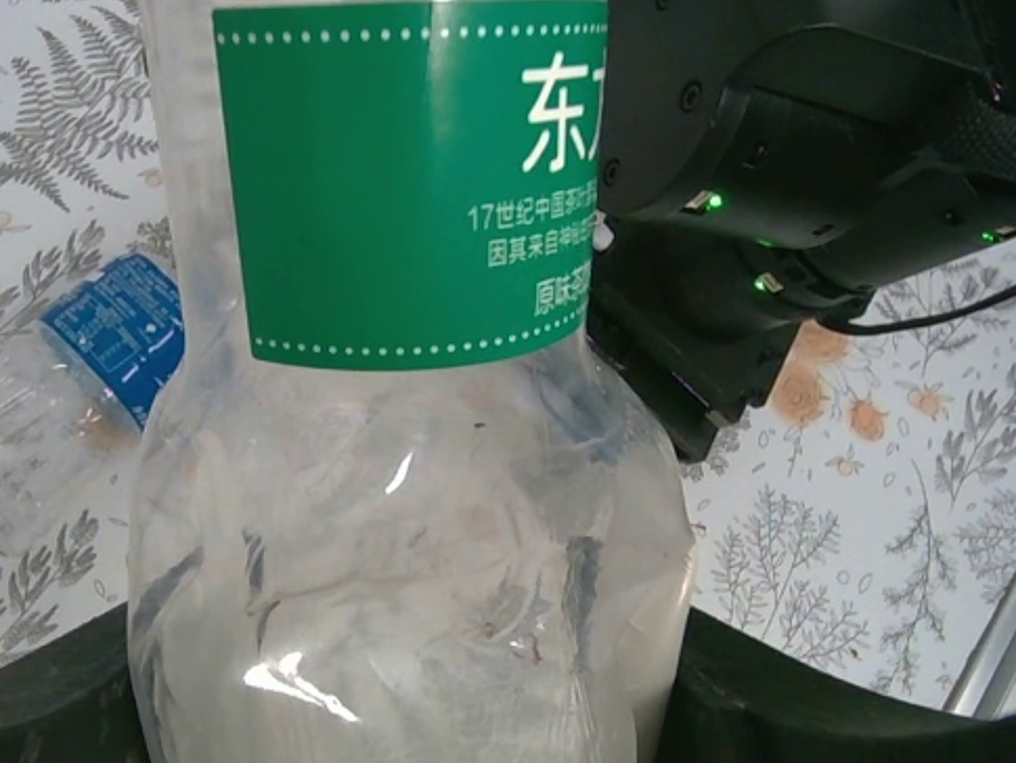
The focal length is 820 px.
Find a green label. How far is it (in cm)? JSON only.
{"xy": [411, 141], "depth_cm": 6.1}
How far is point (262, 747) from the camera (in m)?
0.078
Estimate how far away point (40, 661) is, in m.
0.086
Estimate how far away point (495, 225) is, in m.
0.066
